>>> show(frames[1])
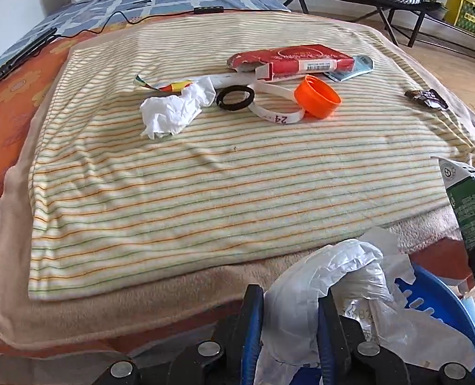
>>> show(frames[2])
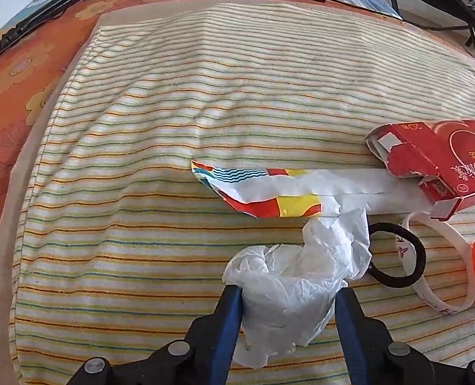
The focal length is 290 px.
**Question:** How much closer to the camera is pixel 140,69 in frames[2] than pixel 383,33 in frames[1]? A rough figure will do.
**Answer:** 1346 mm.

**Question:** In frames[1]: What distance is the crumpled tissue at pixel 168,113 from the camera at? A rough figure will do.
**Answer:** About 241 mm.

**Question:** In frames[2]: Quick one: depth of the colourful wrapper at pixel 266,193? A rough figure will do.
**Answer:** About 144 mm.

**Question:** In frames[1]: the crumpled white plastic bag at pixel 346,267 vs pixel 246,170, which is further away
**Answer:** Pixel 246,170.

